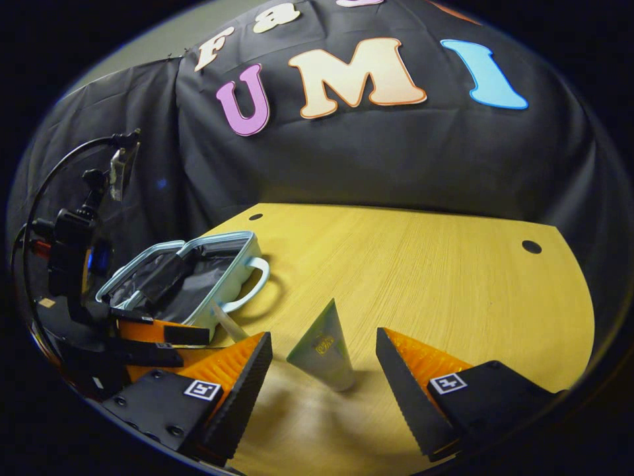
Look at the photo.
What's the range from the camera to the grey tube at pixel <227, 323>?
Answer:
~20.7 cm
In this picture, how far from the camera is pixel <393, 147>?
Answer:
~48.6 cm
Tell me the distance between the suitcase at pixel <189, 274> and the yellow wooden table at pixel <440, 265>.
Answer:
~57.6 cm
